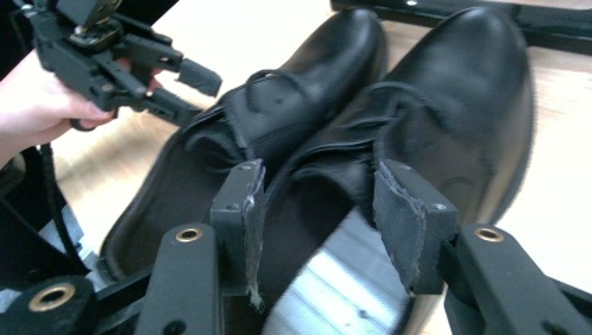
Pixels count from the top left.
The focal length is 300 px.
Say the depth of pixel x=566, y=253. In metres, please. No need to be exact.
About 0.16 m

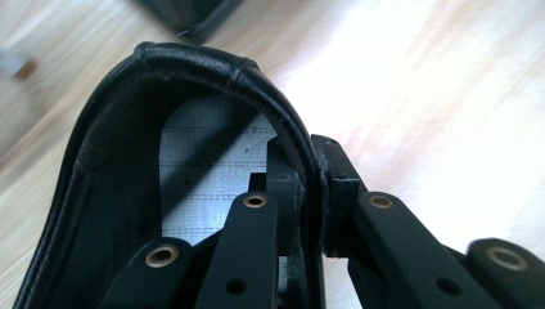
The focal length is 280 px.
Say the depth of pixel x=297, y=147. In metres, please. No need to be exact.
About 0.08 m

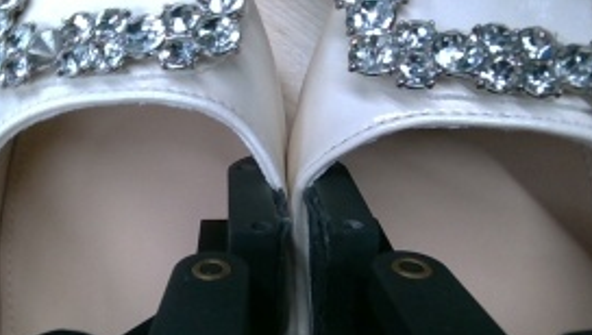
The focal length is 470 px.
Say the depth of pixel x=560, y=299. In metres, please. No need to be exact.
About 0.12 m

